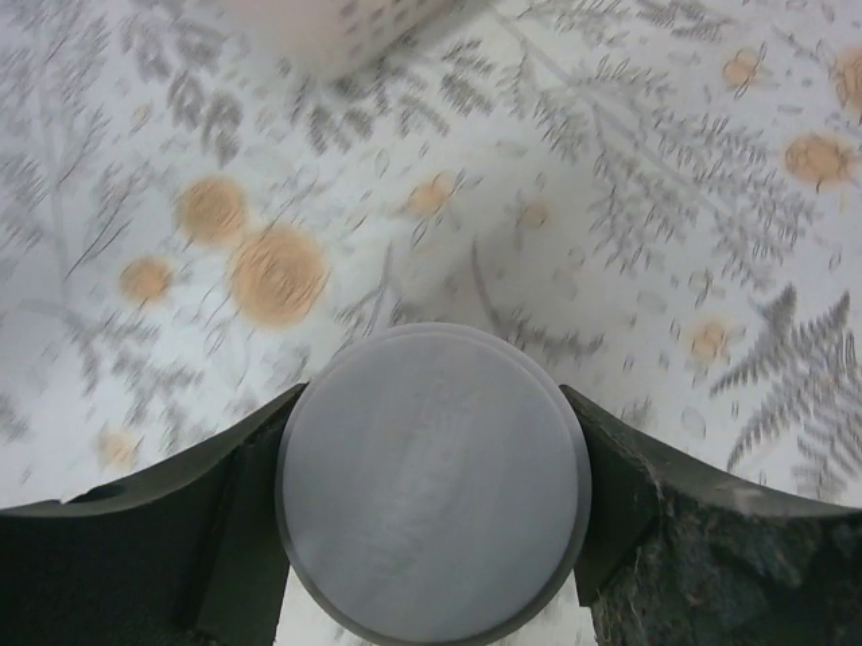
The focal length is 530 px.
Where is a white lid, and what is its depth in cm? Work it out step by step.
Pixel: (433, 497)
Opposite edges: (278, 483), (590, 483)
Apparent size = 590 - 278 = 312 px
Actual size ~ 6.2 cm
Distance from the camera = focal length * actual size / apparent size = 530 * 6.2 / 312 = 10.5 cm
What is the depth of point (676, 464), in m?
0.087
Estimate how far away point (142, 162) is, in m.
0.220
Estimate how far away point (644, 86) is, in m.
0.205
